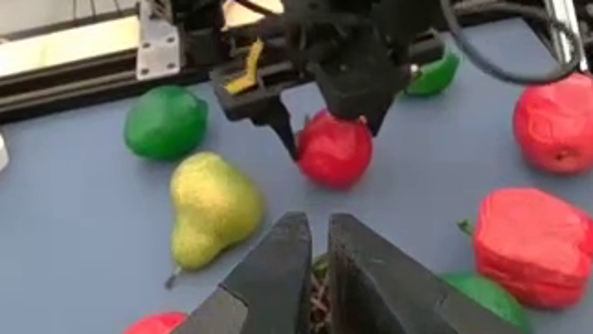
depth order the spot at (401, 83) vs the spot at (553, 112) - farther: the spot at (553, 112)
